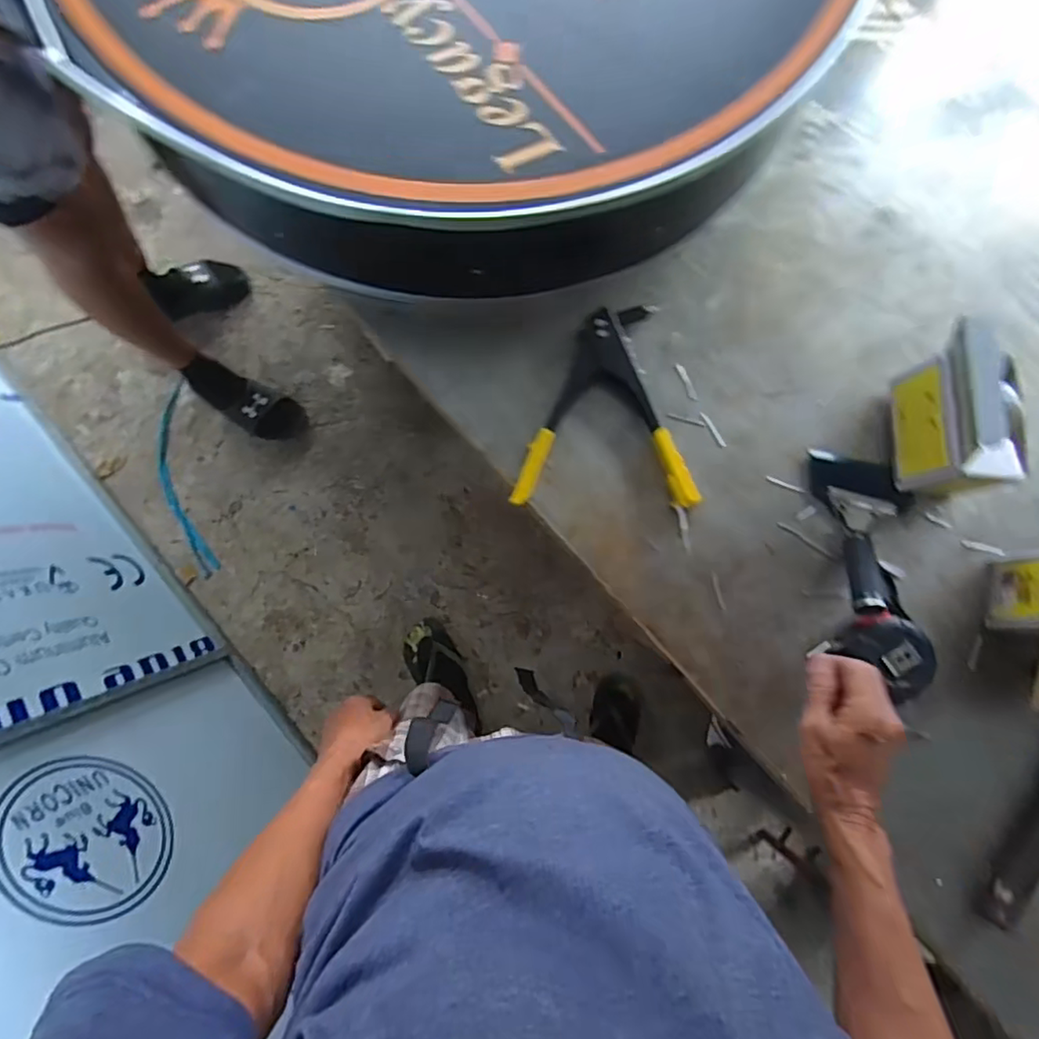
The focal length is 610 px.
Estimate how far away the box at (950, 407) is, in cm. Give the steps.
Opposite edges: (961, 319), (960, 492)
True size ≈ 17.2 cm
Size in pixels = √((961 − 960)² + (492 − 319)²) = 173 px
Distance from the camera = focal length × true size / size in pixels = 610 × 17.2 / 173 = 60.6 cm
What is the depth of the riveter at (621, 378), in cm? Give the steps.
Opposite edges: (650, 309), (513, 503)
True size ≈ 26.0 cm
Size in pixels = √((650 − 513)² + (503 − 309)²) = 237 px
Distance from the camera = focal length × true size / size in pixels = 610 × 26.0 / 237 = 66.9 cm
